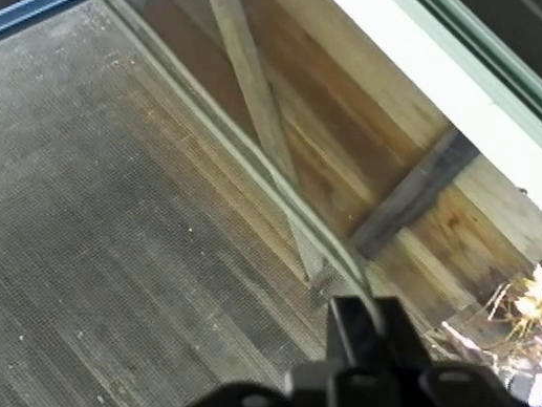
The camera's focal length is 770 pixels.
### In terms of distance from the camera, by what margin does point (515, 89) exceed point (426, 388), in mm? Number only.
290

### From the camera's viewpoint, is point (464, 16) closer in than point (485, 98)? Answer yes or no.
Yes.

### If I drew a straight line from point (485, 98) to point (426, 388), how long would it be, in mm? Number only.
383

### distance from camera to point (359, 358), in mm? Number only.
138

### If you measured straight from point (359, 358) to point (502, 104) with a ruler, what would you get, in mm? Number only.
348

